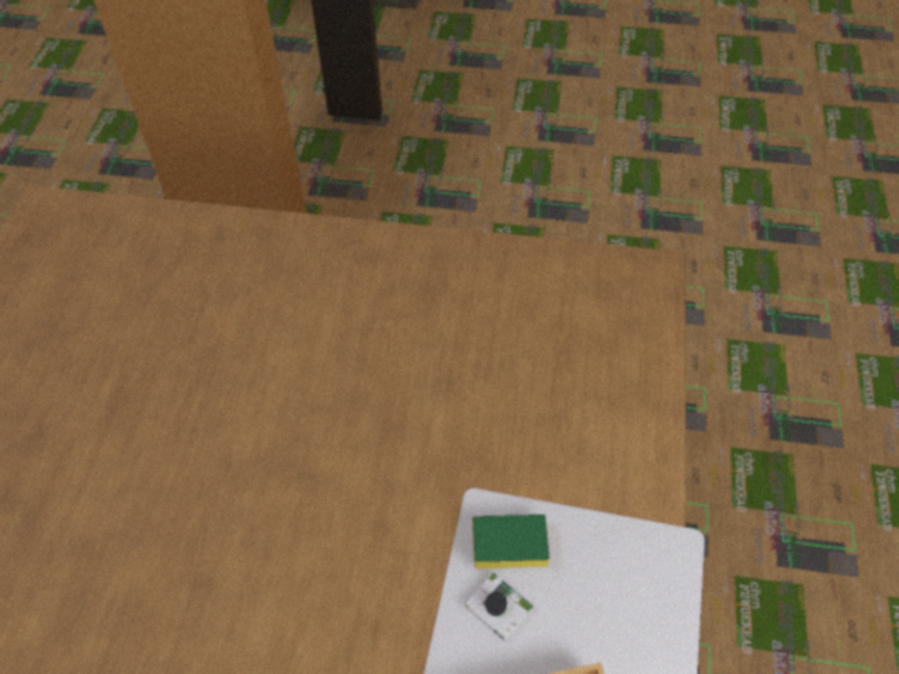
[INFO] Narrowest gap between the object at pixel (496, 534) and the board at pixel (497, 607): 0.8 cm
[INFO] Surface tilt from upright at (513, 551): 90°
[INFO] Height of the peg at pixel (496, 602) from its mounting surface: 1.2 cm
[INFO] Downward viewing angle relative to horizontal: 54°
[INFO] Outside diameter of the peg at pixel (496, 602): 2.7 cm
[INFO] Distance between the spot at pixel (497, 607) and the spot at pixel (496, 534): 9.2 cm
